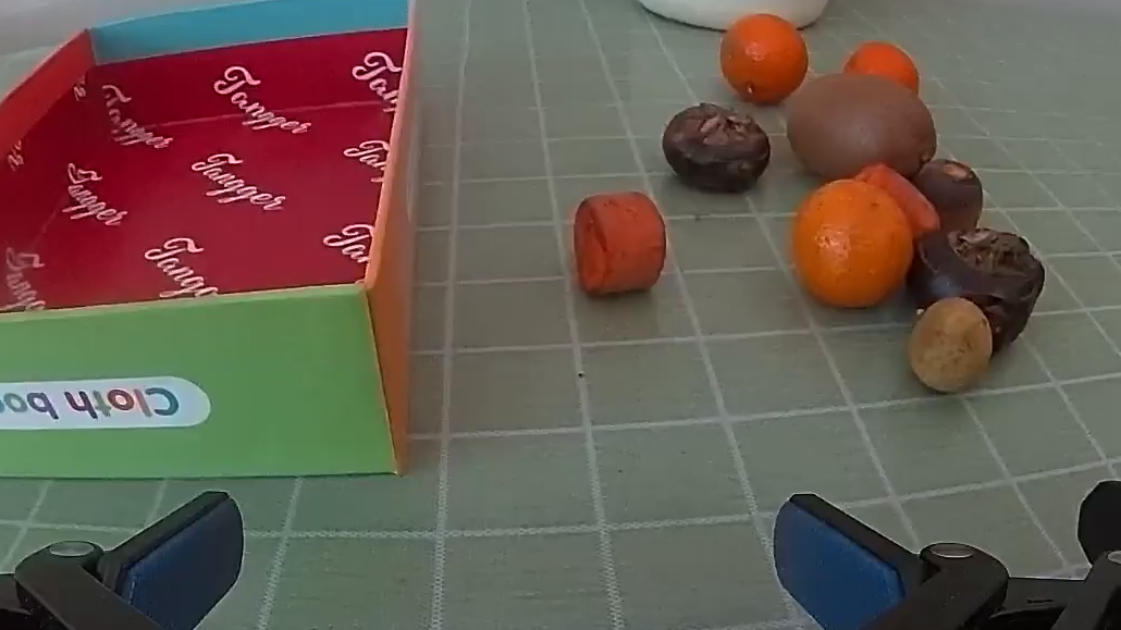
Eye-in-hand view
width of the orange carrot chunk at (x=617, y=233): 3cm
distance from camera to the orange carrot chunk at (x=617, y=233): 24cm
